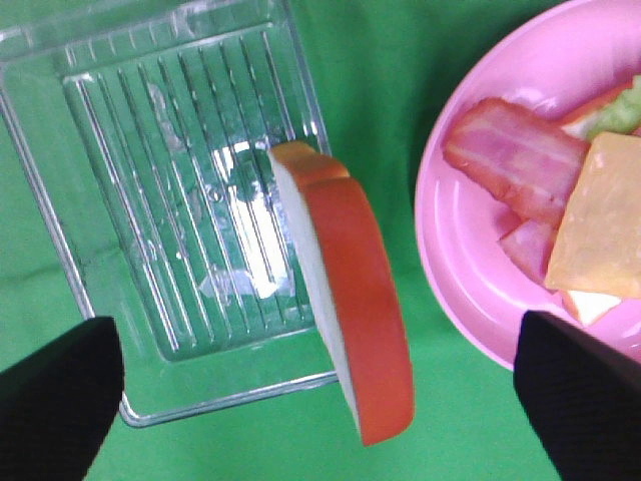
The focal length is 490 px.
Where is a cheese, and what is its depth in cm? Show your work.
Location: (595, 258)
Edge pixels: (592, 141), (592, 292)
Span in pixels = 292 - 141 = 151 px
Physical span ≈ 7.7 cm
Distance from the camera = focal length · physical span / span in pixels = 490 · 7.7 / 151 = 25.0 cm
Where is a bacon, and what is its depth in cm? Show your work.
Location: (508, 149)
Edge pixels: (456, 124), (571, 189)
Span in pixels = √((571 - 456)² + (189 - 124)²) = 132 px
Physical span ≈ 6.4 cm
Distance from the camera = focal length · physical span / span in pixels = 490 · 6.4 / 132 = 23.8 cm
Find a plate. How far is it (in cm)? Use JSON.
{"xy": [575, 50], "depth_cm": 25.3}
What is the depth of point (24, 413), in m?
0.083
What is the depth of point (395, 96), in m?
0.264
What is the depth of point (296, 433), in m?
0.306
